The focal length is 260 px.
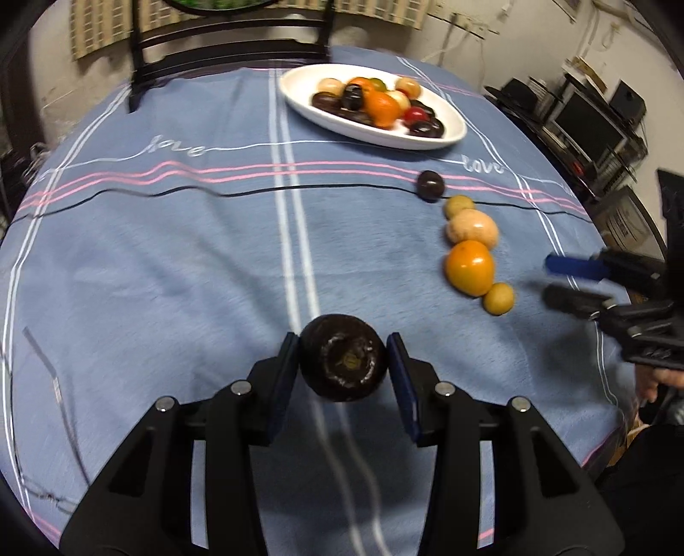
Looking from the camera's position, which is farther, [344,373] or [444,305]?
[444,305]

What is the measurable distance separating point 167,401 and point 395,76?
1.641 feet

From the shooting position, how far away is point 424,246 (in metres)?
0.207

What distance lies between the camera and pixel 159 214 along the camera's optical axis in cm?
16.8

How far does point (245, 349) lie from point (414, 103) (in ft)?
1.182

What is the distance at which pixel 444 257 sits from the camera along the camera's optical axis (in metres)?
0.204

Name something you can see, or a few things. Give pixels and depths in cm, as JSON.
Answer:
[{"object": "dark round fruit", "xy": [344, 364], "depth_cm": 10.9}, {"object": "white plate", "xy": [453, 128], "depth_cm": 29.8}, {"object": "blue tablecloth", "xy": [171, 265], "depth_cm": 14.9}]

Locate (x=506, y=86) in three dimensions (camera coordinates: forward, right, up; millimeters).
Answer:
(847, 805, 900)

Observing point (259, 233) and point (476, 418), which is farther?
point (259, 233)

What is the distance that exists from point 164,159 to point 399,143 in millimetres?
238

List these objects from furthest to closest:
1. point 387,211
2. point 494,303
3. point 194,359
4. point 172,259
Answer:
point 387,211
point 494,303
point 172,259
point 194,359

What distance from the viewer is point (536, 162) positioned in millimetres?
349

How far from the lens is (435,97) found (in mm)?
340

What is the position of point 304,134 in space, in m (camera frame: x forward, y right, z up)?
(0.256, -0.041, 0.149)

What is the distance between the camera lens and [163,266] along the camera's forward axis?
0.148 m

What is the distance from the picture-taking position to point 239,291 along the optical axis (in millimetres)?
153

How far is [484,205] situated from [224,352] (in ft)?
0.917

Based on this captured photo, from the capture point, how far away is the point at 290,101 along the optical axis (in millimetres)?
243
